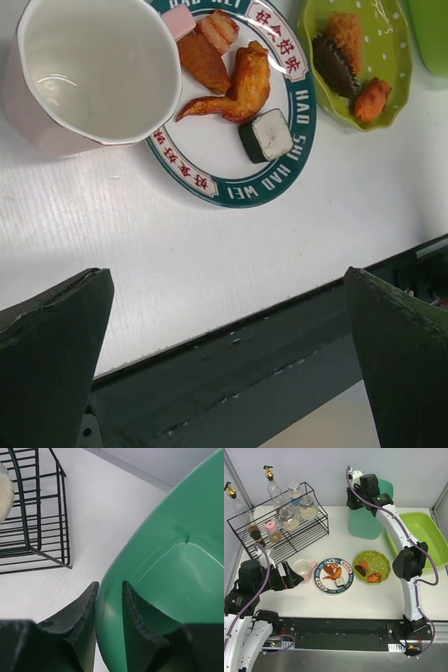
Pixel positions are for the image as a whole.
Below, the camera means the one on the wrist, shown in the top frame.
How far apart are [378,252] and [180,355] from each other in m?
0.298

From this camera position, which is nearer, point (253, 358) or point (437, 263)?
point (253, 358)

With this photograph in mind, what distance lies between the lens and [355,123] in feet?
1.495

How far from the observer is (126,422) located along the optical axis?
33.0cm

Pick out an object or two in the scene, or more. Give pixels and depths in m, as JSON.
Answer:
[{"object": "mug", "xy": [90, 75], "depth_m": 0.275}]

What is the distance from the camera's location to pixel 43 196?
11.46 inches

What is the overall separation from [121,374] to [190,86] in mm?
249

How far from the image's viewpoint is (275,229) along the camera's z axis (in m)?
0.417

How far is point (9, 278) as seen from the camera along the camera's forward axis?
0.280 metres

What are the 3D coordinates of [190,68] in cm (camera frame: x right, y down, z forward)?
(-2.8, -13.0, 34.0)

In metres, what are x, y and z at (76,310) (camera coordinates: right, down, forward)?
(-0.043, 0.025, 0.117)

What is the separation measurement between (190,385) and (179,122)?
0.233 m

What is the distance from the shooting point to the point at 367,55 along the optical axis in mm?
483

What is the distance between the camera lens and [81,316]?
0.399 feet

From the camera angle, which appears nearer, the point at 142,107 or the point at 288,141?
the point at 142,107

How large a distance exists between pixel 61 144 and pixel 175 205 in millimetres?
133

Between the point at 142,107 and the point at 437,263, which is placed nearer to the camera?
the point at 142,107

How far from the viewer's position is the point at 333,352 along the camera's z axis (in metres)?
0.473
